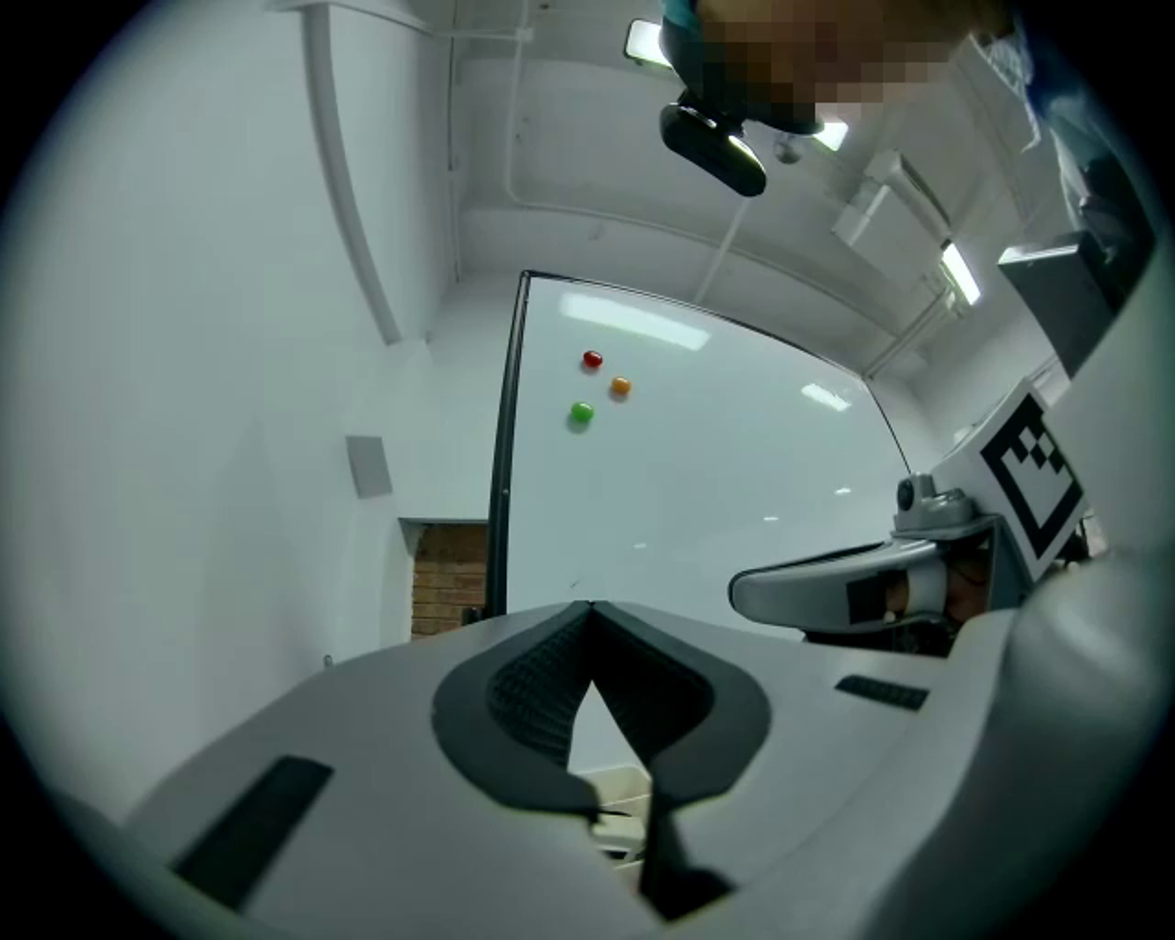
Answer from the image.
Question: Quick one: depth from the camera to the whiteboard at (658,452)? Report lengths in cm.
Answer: About 35.0 centimeters from the camera.

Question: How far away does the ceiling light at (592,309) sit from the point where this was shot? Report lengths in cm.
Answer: It's about 45.4 centimeters away.

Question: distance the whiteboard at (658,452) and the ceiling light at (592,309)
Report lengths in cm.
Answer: About 29.6 centimeters.

